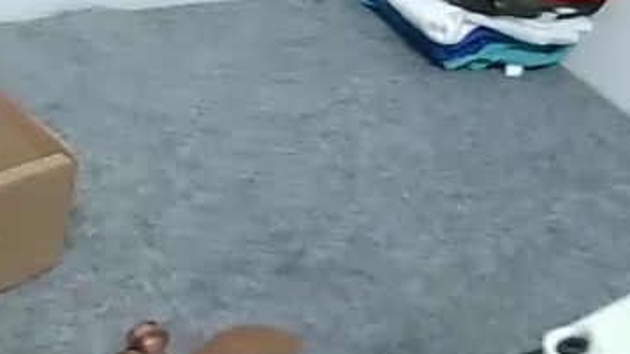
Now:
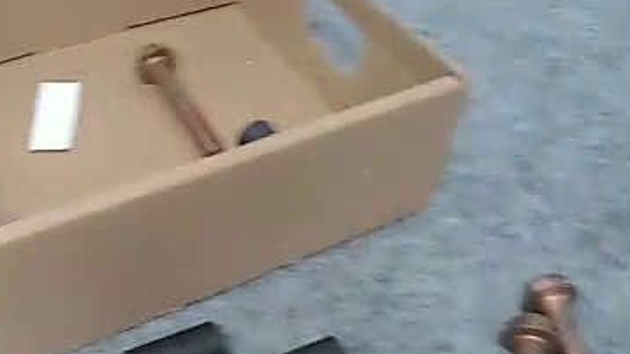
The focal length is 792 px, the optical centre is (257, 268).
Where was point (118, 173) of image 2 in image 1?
out of view
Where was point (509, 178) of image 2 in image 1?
[134, 236]
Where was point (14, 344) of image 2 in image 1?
out of view
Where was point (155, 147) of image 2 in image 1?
out of view
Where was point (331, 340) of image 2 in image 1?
out of view
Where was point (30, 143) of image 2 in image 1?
out of view
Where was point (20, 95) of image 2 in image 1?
out of view
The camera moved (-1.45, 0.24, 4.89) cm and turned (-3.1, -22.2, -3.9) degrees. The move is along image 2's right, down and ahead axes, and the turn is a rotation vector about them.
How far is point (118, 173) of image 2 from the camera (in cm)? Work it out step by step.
In image 1: out of view, so can't triangulate
Depth ≈ 35.1 cm
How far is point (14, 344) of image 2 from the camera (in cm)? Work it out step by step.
In image 1: out of view, so can't triangulate
Depth ≈ 27.4 cm
